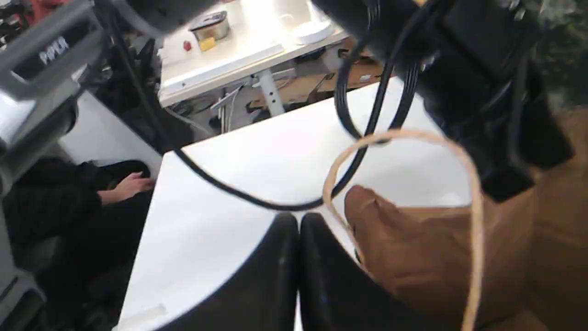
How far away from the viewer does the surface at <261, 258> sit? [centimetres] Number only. 8.8
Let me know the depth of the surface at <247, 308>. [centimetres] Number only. 6.7
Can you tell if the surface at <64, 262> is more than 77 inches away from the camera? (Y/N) N.
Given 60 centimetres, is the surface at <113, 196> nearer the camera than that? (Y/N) N.
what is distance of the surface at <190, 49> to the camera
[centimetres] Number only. 176.2
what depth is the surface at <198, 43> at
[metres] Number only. 1.753
